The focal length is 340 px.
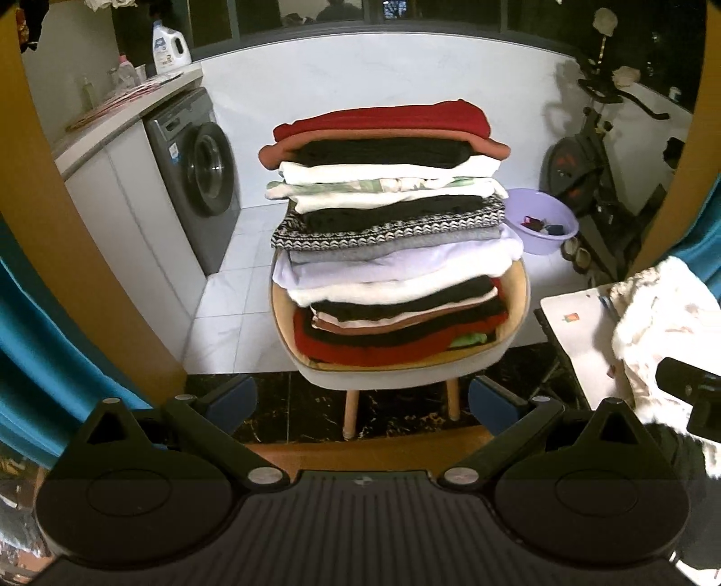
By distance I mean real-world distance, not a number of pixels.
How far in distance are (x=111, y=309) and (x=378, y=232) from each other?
0.750 meters

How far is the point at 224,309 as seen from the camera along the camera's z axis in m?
1.411

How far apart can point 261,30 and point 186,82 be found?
0.524 meters

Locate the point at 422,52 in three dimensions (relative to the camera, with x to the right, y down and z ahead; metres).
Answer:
(0.309, -1.279, 1.390)

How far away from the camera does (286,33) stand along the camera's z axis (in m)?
1.347

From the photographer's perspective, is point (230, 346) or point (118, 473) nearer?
point (118, 473)

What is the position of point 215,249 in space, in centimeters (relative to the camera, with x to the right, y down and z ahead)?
(-73.4, -24.2, 155.5)

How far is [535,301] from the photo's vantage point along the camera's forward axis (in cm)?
147.8

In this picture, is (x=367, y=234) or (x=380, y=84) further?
(x=380, y=84)

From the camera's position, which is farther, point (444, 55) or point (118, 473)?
point (444, 55)

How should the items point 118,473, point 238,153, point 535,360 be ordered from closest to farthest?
point 118,473, point 535,360, point 238,153

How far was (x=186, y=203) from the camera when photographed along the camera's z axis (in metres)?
1.286

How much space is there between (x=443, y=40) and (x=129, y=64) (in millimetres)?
1702

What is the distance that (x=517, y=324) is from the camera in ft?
2.341

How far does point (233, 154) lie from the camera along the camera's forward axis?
1753 millimetres

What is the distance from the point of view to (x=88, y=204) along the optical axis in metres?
0.727

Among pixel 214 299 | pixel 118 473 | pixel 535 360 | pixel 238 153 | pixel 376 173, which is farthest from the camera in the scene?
pixel 238 153

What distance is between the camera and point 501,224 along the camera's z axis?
68.1cm

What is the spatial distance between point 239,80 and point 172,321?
4.231ft

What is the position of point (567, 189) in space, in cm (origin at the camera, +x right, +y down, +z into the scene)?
(121.5, -65.2, 166.8)

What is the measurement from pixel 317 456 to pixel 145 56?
85.67 inches

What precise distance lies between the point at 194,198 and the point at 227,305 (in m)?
0.512

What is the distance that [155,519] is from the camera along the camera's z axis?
4.1 cm
